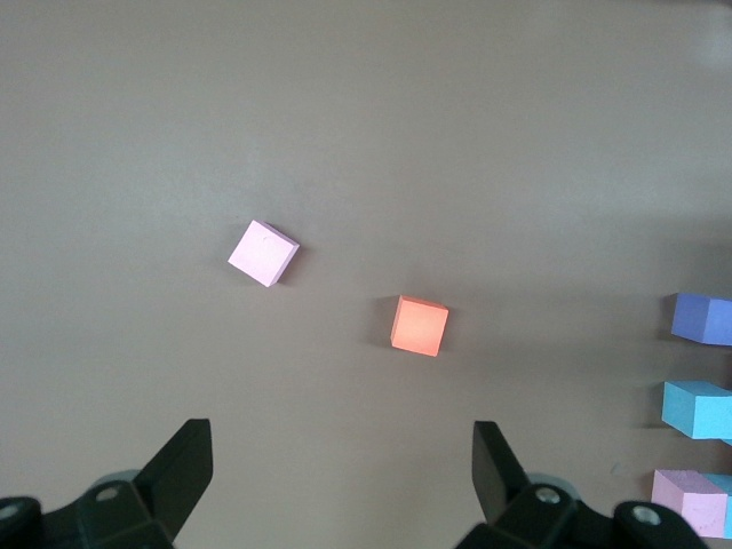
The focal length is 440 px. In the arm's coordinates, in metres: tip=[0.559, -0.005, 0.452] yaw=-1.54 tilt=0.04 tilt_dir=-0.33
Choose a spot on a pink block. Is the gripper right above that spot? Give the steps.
Pink block: at (263, 254)
Going straight down, the gripper lands at: (358, 307)
Gap right in the picture ~ -0.117 m
Gap up in the picture ~ 0.076 m
Picture right, in the arm's axes = (cos(yaw), sin(yaw)) = (cos(-1.54), sin(-1.54)) = (0.031, -1.000)
Picture up, in the arm's axes = (-sin(yaw), cos(yaw)) = (1.000, 0.031)
Move = gap right * picture right + gap up * picture up = -0.117 * (0.031, -1.000) + 0.076 * (1.000, 0.031) = (0.072, 0.119) m
New position = tip + move = (0.559, -0.005) + (0.072, 0.119) = (0.631, 0.114) m
Length of the move = sqrt(0.072**2 + 0.119**2) = 0.139 m
Lined up (within 0.02 m)? 0.139 >= 0.02, so no
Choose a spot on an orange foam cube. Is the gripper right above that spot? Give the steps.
Orange foam cube: at (420, 319)
Going straight down, the gripper lands at: (358, 307)
Gap right in the picture ~ 0.079 m
Gap up in the picture ~ -0.009 m
Picture right, in the arm's axes = (cos(yaw), sin(yaw)) = (cos(-1.54), sin(-1.54)) = (0.031, -1.000)
Picture up, in the arm's axes = (-sin(yaw), cos(yaw)) = (1.000, 0.031)
Move = gap right * picture right + gap up * picture up = 0.079 * (0.031, -1.000) + (-0.009) * (1.000, 0.031) = (-0.007, -0.079) m
New position = tip + move = (0.559, -0.005) + (-0.007, -0.079) = (0.552, -0.084) m
Length of the move = sqrt((-0.007)**2 + (-0.079)**2) = 0.079 m
Lined up (within 0.02 m)? 0.079 >= 0.02, so no
